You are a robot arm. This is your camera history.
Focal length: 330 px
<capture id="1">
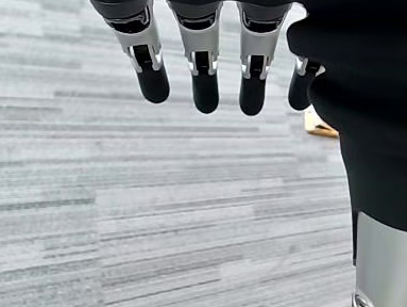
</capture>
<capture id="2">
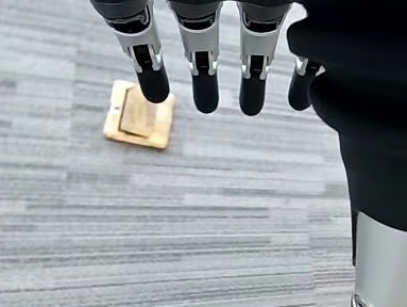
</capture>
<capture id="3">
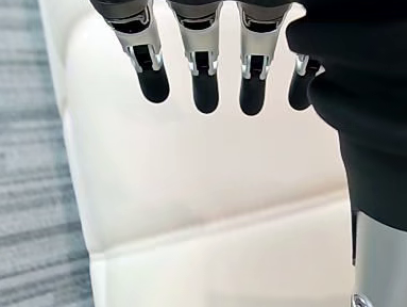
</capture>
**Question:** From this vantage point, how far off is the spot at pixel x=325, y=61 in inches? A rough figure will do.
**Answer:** 2 inches.

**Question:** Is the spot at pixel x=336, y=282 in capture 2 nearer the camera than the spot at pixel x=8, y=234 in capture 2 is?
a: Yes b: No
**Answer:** b

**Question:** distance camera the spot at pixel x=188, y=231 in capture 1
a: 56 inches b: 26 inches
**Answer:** b

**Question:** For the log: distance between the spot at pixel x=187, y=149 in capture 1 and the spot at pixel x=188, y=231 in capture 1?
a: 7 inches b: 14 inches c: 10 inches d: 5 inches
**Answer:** a

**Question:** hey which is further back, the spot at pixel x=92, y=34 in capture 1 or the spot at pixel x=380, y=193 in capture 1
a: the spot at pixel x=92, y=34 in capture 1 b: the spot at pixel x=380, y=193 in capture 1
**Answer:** a

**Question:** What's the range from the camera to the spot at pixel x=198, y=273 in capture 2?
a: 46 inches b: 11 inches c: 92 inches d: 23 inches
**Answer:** d

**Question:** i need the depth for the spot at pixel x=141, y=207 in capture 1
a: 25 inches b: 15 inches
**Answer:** a

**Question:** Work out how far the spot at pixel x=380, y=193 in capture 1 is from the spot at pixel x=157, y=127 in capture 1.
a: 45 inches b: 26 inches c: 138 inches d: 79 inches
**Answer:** b

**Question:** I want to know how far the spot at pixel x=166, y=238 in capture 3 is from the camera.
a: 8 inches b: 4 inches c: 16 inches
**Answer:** a

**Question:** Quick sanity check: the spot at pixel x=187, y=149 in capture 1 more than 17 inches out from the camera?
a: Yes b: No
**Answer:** a

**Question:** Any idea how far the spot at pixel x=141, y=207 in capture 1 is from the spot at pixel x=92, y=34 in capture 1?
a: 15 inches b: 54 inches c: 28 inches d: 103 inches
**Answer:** a

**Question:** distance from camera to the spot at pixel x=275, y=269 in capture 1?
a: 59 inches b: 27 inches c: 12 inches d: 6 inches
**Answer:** b

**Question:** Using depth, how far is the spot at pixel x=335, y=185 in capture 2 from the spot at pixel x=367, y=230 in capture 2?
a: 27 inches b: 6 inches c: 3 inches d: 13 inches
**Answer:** a

